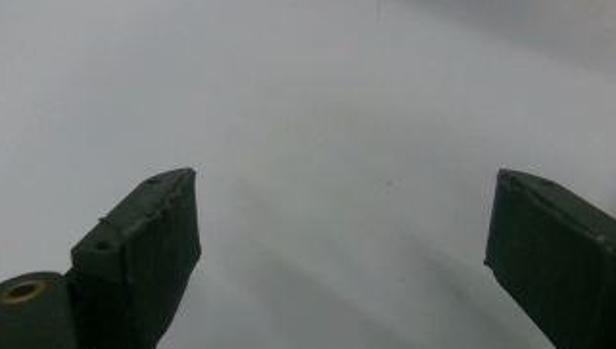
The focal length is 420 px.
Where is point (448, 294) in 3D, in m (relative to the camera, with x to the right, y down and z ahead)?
(0.039, 0.033, 0.117)

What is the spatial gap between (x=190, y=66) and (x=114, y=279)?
0.122 m

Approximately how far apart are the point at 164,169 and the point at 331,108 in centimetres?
6.3

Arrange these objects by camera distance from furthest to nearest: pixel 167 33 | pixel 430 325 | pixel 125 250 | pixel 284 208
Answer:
pixel 167 33
pixel 284 208
pixel 430 325
pixel 125 250

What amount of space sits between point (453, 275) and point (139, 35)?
15.8 centimetres

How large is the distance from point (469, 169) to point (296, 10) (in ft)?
0.336

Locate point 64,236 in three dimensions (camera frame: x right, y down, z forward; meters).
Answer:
(-0.077, 0.020, 0.131)

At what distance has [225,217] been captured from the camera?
133mm

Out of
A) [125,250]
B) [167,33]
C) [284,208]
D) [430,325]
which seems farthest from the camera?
[167,33]

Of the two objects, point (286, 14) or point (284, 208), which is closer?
point (284, 208)

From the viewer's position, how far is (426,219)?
0.423 feet

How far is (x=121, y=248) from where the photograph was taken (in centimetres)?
6.4

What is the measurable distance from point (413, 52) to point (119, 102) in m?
0.117

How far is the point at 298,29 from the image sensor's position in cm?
17.6

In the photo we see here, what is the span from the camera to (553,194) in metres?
0.081

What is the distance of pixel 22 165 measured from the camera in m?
0.146

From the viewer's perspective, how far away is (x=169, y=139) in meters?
0.150

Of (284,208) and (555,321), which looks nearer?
(555,321)

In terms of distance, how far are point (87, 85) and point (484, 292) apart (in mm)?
162

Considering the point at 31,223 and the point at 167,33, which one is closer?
the point at 31,223

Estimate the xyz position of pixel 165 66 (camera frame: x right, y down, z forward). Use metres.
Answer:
(-0.058, -0.044, 0.169)

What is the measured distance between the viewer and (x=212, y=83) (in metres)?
0.163

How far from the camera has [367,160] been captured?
0.462ft
